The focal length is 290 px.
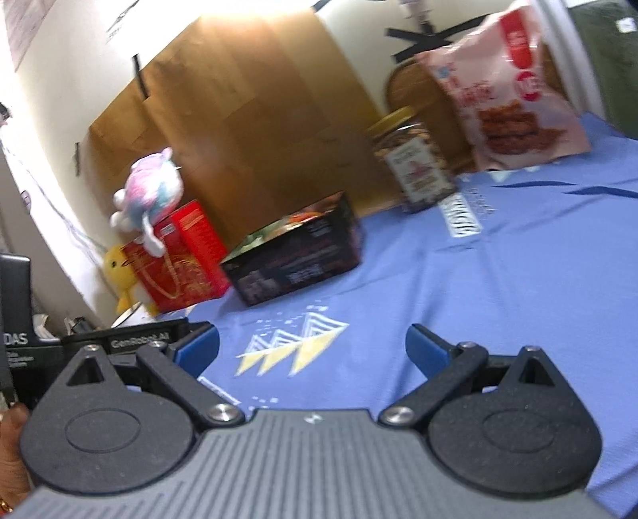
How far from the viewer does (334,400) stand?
0.224 metres

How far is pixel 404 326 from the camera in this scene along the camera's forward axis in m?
0.245

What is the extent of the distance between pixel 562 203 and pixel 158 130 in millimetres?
756

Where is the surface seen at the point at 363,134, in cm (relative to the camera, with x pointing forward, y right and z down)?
(51.3, 9.7, -22.4)

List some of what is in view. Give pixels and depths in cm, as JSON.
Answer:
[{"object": "pink snack bag", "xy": [507, 88], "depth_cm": 30.1}, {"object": "black open-topped box", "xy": [297, 256], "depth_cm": 41.4}]

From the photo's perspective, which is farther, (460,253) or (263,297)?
(263,297)

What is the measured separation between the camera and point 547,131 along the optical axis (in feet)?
0.963

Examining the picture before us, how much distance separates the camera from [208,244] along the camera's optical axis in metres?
0.612

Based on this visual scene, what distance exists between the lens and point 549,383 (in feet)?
0.185

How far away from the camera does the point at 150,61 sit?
0.501m

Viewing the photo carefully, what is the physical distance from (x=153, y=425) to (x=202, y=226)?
1.995 ft

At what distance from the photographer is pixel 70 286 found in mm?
710

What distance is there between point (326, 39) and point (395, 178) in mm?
286

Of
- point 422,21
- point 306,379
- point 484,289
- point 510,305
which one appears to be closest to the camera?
point 510,305

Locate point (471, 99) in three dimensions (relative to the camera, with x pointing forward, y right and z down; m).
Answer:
(0.363, 0.247, -0.240)

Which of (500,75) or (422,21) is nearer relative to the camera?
(500,75)

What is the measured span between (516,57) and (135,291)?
0.894m

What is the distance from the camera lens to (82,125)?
0.603m
